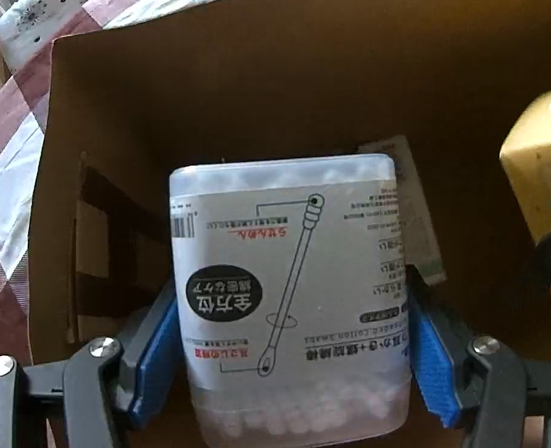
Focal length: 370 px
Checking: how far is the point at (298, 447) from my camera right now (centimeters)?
9.3 cm
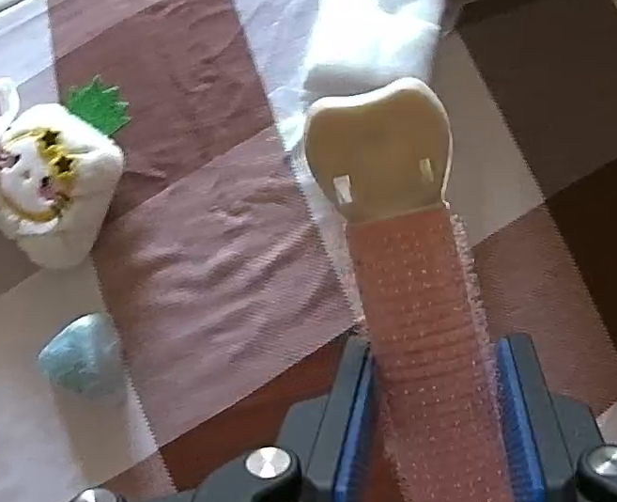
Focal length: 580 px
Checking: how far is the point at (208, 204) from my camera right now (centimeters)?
26.7 cm
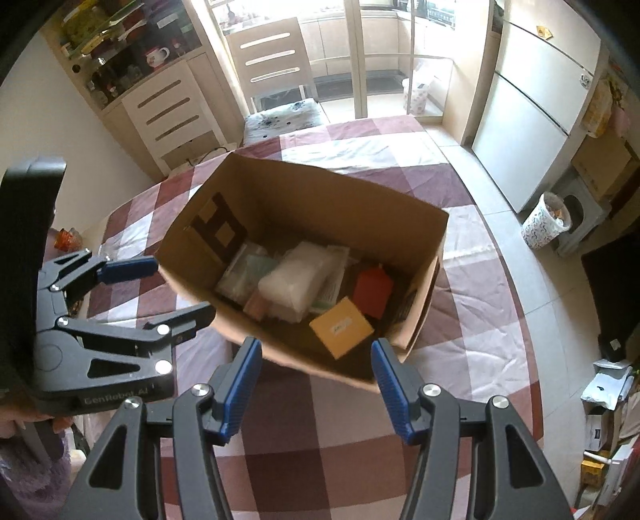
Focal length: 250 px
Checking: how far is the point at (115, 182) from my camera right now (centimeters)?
84.9 cm
